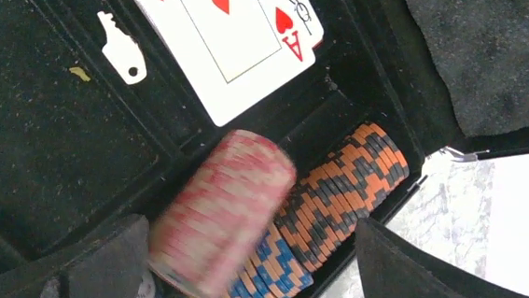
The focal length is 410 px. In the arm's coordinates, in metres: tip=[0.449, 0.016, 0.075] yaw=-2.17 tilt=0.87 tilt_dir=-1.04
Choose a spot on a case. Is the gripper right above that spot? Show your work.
Case: pixel (17, 153)
Going straight down, the gripper lands at: (232, 217)
Offset right in the picture ≈ -0.077 m
Offset up in the picture ≈ 0.026 m
Picture right, in the arm's axes = (cos(yaw), sin(yaw)) = (cos(-2.17), sin(-2.17)) = (-0.564, -0.826)
Picture up, in the arm's axes = (-sin(yaw), cos(yaw)) = (0.826, -0.564)
Move = offset right × picture right + offset up × picture up = -0.077 × (-0.564, -0.826) + 0.026 × (0.826, -0.564) = (0.065, 0.049) m
Target = tip + move = (0.449, 0.016) + (0.065, 0.049) = (0.514, 0.065) m
Distance to move = √(0.065² + 0.049²) = 0.081 m
Lined up (within 0.02 m)? 0.081 ≥ 0.02, so no
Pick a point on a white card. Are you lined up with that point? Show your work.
White card: pixel (217, 7)
Going straight down, the gripper lands at: (232, 217)
Offset right in the picture ≈ 0.003 m
Offset up in the picture ≈ 0.088 m
Picture right, in the arm's axes = (cos(yaw), sin(yaw)) = (cos(-2.17), sin(-2.17)) = (-0.564, -0.826)
Picture up, in the arm's axes = (-sin(yaw), cos(yaw)) = (0.826, -0.564)
Move = offset right × picture right + offset up × picture up = 0.003 × (-0.564, -0.826) + 0.088 × (0.826, -0.564) = (0.071, -0.052) m
Target = tip + move = (0.449, 0.016) + (0.071, -0.052) = (0.520, -0.036) m
Distance to move = √(0.071² + (-0.052)²) = 0.088 m
Lined up (within 0.02 m)? 0.088 ≥ 0.02, so no
